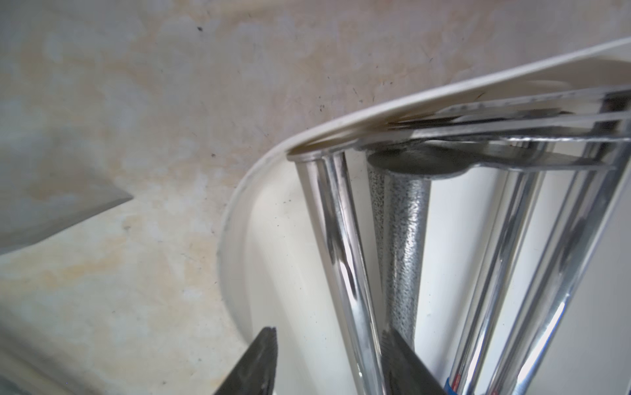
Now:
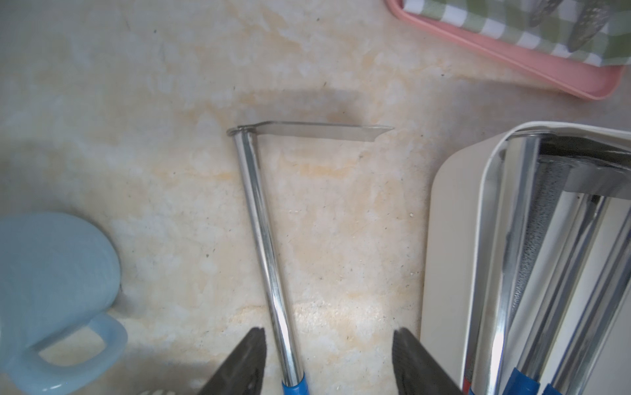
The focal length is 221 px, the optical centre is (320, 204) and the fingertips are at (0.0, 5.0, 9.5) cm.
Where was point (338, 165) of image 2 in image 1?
[98, 254]
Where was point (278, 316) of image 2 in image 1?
out of view
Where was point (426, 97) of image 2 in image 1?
[189, 87]
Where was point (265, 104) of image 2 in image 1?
out of view
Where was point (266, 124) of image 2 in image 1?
out of view
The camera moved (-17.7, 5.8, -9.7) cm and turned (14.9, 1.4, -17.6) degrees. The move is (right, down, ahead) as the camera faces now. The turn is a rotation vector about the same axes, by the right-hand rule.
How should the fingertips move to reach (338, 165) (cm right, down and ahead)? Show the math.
Match in image 1: (98, 254)
Lens distortion: small
With the camera's turn undone = (98, 254) rotated by (-14.9, -1.4, 17.6) degrees = (60, 241)
Disparity in x = 60 - 338 = -278 px
Pixels from centre = 60 - 320 = -260 px
Depth = (focal length * move right - pixels from centre * move ahead) / disparity = (221 * (-17.7) - (-260) * (-9.7)) / (-278) = (-3911.7 - 2522) / (-278) = -6433.7 / (-278) = 23.1 cm
Right of the camera ~ 1.9 cm
Down from the camera ~ -3.8 cm
From the fingertips = (right, down, depth) - fingertips = (1.9, -3.8, 23.1) - (0.0, 5.0, 9.5) = (1.9, -8.8, 13.6) cm
Between the fingers? no
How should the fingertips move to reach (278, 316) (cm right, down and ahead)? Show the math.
Match in image 1: out of view, so can't triangulate
Depth ~ 21.0 cm
Right of the camera ~ -4.0 cm
Down from the camera ~ 9.9 cm
From the fingertips = (right, down, depth) - fingertips = (-4.0, 9.9, 21.0) - (0.0, 5.0, 9.5) = (-4.0, 4.9, 11.5) cm
Between the fingers? no
